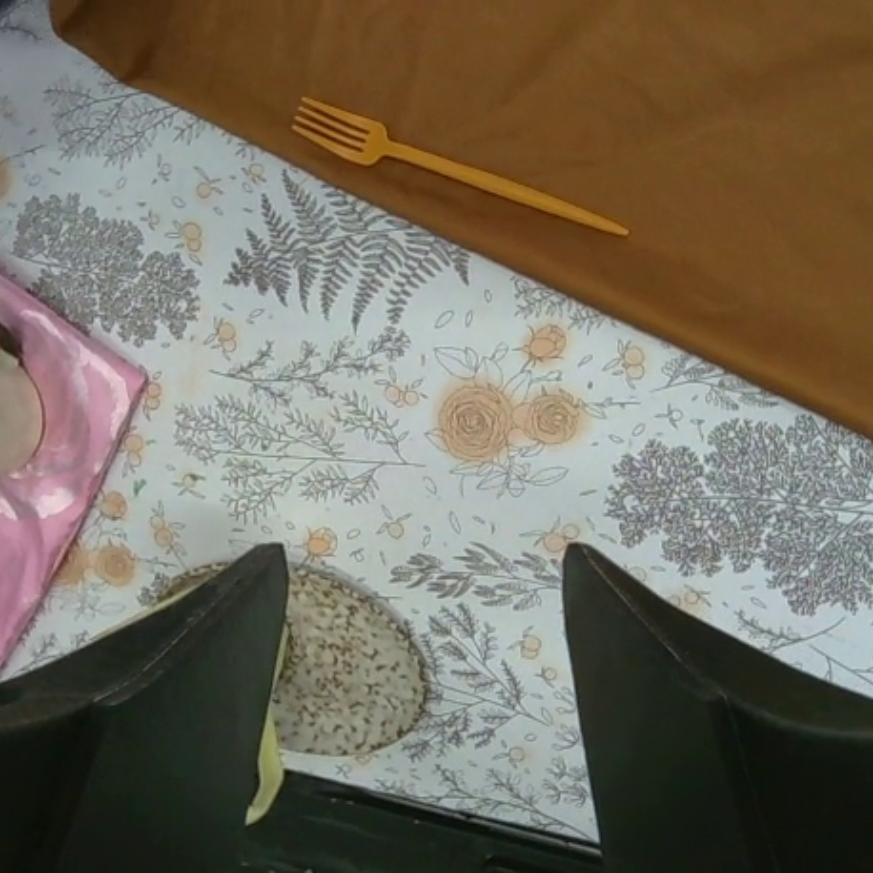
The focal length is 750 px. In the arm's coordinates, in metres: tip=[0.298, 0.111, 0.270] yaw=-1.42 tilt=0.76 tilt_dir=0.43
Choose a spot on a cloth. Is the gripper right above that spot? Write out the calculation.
Cloth: pixel (778, 161)
Spot straight below the gripper: (553, 433)
Offset right in the image: about 0.102 m
Offset up in the image: about 0.131 m
Image right, in the arm's axes = (cos(yaw), sin(yaw)) = (cos(-1.42), sin(-1.42)) = (0.150, -0.989)
Image up, in the arm's axes = (-sin(yaw), cos(yaw)) = (0.989, 0.150)
Move = offset right * image right + offset up * image up = 0.102 * (0.150, -0.989) + 0.131 * (0.989, 0.150) = (0.145, -0.081) m
Goal = tip + move = (0.298, 0.111) + (0.145, -0.081) = (0.443, 0.030) m
Distance to move = sqrt(0.145^2 + (-0.081)^2) = 0.166 m
Lined up (within 0.02 m)? 0.166 >= 0.02, so no
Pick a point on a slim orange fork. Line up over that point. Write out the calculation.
Slim orange fork: pixel (359, 138)
Spot straight below the gripper: (553, 433)
Offset right in the image: about -0.103 m
Offset up in the image: about 0.152 m
Image right, in the arm's axes = (cos(yaw), sin(yaw)) = (cos(-1.42), sin(-1.42)) = (0.150, -0.989)
Image up, in the arm's axes = (-sin(yaw), cos(yaw)) = (0.989, 0.150)
Move = offset right * image right + offset up * image up = -0.103 * (0.150, -0.989) + 0.152 * (0.989, 0.150) = (0.135, 0.125) m
Goal = tip + move = (0.298, 0.111) + (0.135, 0.125) = (0.433, 0.236) m
Distance to move = sqrt(0.135^2 + 0.125^2) = 0.184 m
Lined up before the move (within 0.02 m)? 0.184 >= 0.02, so no
